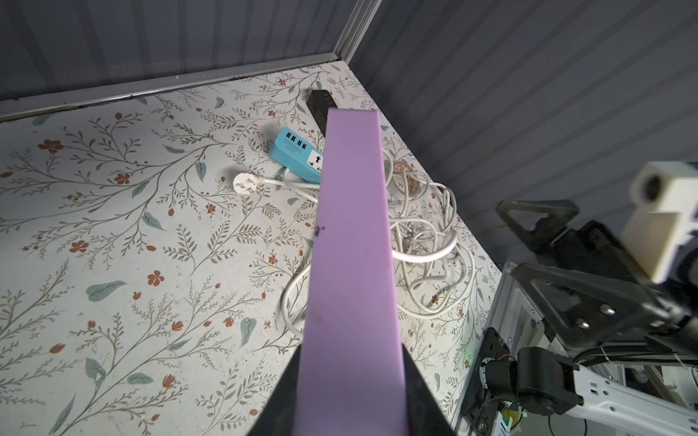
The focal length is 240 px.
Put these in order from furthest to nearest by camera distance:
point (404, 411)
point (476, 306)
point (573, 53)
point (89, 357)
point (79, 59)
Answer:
point (476, 306) → point (573, 53) → point (79, 59) → point (89, 357) → point (404, 411)

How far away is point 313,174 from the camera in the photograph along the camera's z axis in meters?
0.437

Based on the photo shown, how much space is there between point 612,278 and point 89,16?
61.2cm

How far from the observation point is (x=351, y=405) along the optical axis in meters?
0.065

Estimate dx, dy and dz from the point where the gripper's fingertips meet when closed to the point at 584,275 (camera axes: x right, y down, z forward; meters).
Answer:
(0.186, -0.007, 0.097)

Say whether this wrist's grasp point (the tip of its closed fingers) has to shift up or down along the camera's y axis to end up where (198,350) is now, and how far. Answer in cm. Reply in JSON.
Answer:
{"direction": "down", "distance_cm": 9.9}

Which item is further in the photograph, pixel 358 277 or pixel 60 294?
pixel 60 294

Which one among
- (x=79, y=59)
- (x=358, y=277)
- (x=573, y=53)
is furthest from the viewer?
(x=573, y=53)

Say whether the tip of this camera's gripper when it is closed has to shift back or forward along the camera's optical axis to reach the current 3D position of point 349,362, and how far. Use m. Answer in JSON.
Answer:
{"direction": "back", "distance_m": 0.025}

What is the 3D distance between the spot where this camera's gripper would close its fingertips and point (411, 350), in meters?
0.403

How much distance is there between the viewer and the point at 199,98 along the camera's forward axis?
1.355 feet

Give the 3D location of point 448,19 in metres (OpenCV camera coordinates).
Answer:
(0.214, -0.399, 0.524)

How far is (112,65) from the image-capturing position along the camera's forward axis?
0.351 metres

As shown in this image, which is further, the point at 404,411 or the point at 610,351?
the point at 610,351

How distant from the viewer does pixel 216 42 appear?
431mm

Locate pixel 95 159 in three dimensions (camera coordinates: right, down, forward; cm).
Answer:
(-32.2, -7.0, 31.0)

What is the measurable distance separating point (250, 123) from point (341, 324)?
452 millimetres

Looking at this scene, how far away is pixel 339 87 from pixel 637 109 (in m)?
0.570

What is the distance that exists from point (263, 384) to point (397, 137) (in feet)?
1.937

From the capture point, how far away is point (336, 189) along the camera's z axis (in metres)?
0.108

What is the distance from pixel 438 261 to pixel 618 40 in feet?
1.521

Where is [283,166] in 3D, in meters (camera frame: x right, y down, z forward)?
(-0.119, -0.087, 0.448)

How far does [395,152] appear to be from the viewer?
63.3 cm

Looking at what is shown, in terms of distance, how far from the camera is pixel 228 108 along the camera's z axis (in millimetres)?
434

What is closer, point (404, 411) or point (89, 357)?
point (404, 411)

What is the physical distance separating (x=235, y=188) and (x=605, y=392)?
0.638m

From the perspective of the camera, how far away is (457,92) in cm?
57.5
